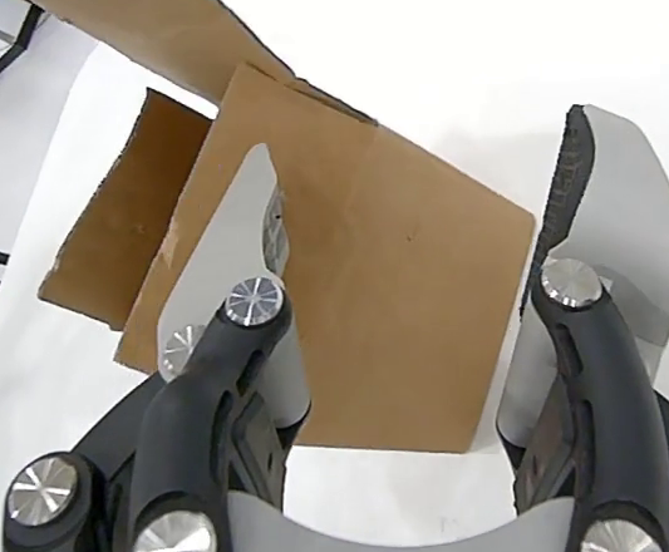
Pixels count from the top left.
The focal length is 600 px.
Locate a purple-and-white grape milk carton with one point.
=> I don't see any purple-and-white grape milk carton in this image.
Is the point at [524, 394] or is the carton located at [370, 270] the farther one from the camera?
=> The carton located at [370, 270], it's more distant.
